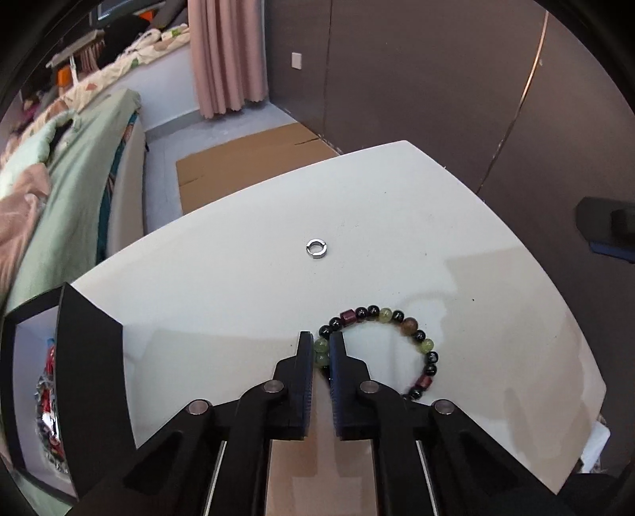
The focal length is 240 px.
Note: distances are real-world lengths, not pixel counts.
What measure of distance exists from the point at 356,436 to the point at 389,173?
0.208 meters

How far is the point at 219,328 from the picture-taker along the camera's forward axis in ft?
0.430

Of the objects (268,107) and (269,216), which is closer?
(269,216)

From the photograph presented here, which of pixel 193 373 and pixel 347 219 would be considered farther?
pixel 347 219

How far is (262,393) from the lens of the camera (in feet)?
0.243

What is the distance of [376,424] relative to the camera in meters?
0.064

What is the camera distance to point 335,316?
0.138 m

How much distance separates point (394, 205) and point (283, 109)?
1433 millimetres

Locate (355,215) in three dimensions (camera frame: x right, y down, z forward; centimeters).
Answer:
(2.7, -4.5, 17.7)

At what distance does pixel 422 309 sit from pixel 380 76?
0.778 metres

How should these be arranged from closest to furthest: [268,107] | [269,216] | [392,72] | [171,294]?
[171,294] → [269,216] → [392,72] → [268,107]

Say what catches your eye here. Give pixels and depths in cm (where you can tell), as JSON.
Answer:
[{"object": "small silver ring", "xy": [316, 249]}, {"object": "bed", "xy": [71, 190]}, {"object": "open black jewelry box", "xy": [91, 368]}, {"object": "white table", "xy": [223, 285], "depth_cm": 14.5}]

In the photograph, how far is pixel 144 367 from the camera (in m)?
0.114

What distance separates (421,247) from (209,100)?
147.4cm

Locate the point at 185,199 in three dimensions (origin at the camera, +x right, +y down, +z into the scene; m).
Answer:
(-0.526, -0.302, 0.821)

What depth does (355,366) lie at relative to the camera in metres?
0.094

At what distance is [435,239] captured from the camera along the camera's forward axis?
0.168 meters

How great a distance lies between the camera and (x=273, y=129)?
1.096 m
